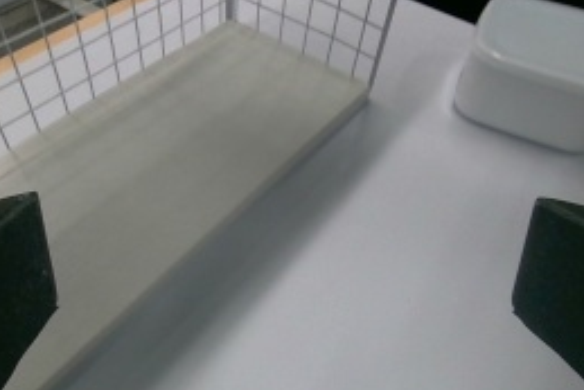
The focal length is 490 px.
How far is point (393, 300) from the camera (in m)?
0.296
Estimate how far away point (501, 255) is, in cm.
32.1
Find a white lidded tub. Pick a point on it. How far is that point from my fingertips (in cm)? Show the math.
Where the fingertips would meet: pixel (294, 234), depth ≈ 11.2 cm
White lidded tub: pixel (555, 66), depth ≈ 34.2 cm
Forward = object depth - fingertip depth = 34.2 - 11.2 = 23.0 cm
Right of the fingertips ≈ 20.5 cm
Down from the fingertips ≈ -11.4 cm
Straight-line distance = √(forward² + right² + down²) = √(23.0² + 20.5² + (-11.4)²) = 32.9 cm
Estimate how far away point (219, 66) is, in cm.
40.6
